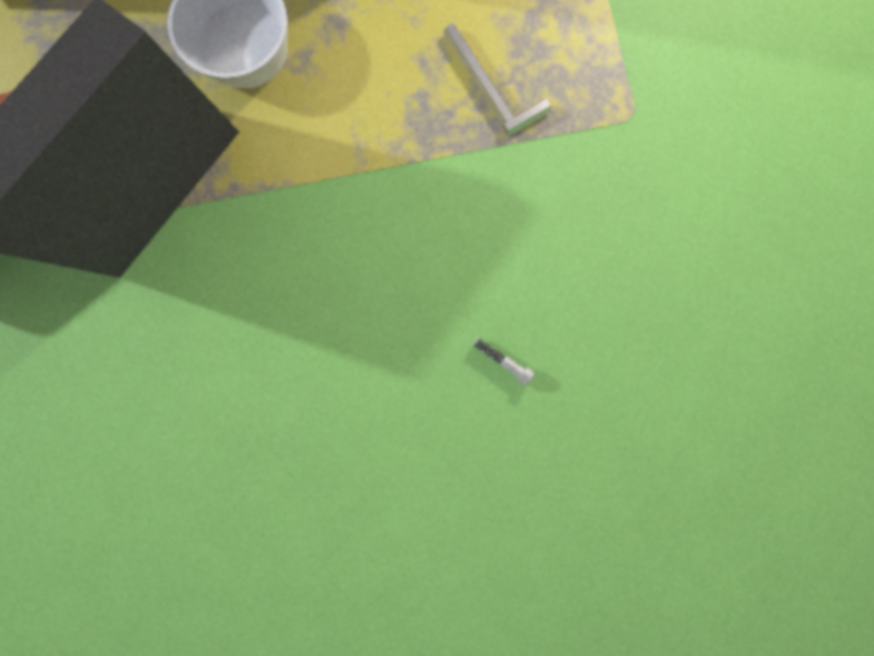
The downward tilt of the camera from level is 88 degrees.
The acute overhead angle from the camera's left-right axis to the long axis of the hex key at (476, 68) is 59 degrees.
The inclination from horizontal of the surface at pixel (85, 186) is 90 degrees.
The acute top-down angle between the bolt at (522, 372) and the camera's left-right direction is 35 degrees.
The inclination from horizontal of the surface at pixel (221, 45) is 0 degrees.
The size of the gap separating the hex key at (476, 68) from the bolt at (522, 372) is 10.7 centimeters.
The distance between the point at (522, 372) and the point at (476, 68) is 16.1 centimeters.
